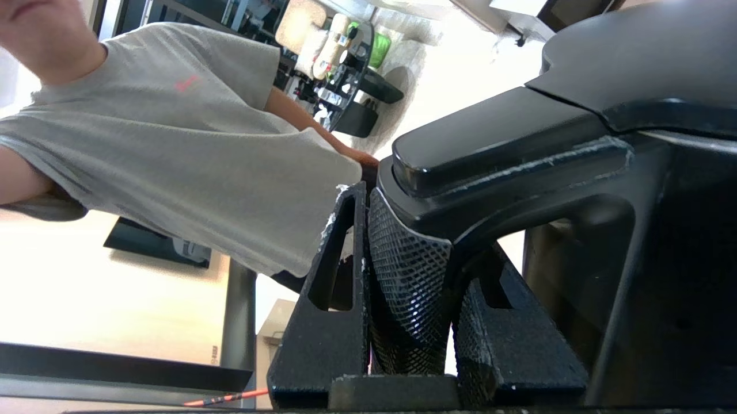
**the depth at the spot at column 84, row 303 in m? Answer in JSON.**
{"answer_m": 2.13}

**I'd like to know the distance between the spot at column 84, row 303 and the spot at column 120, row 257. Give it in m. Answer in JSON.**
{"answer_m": 0.42}

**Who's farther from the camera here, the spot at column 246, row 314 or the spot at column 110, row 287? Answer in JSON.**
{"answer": "spot at column 246, row 314"}

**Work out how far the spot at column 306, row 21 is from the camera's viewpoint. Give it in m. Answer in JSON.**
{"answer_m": 3.60}

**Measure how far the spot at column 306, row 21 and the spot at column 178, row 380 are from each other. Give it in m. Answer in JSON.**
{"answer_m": 3.22}

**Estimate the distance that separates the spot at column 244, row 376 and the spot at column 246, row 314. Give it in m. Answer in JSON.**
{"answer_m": 0.49}

